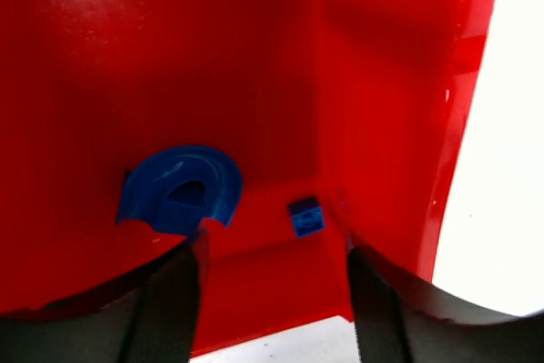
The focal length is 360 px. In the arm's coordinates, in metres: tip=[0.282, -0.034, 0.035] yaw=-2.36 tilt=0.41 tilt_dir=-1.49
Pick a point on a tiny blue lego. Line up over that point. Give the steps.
Tiny blue lego: pixel (305, 211)
Where the gripper would land: (263, 202)
Error right in the picture: about 0.019 m
Error up in the picture: about -0.005 m
Picture right, in the arm's axes = (cos(yaw), sin(yaw)) = (cos(-2.36), sin(-2.36)) = (-0.710, -0.704)
Picture up, in the arm's axes = (-sin(yaw), cos(yaw)) = (0.704, -0.710)
Move = error right * picture right + error up * picture up = 0.019 * (-0.710, -0.704) + (-0.005) * (0.704, -0.710) = (-0.017, -0.010) m
Target = tip + move = (0.282, -0.034) + (-0.017, -0.010) = (0.265, -0.044) m
Length of the move = sqrt((-0.017)^2 + (-0.010)^2) = 0.01972 m
Lined up before moving (within 0.02 m)? 0.01972 < 0.02, so yes
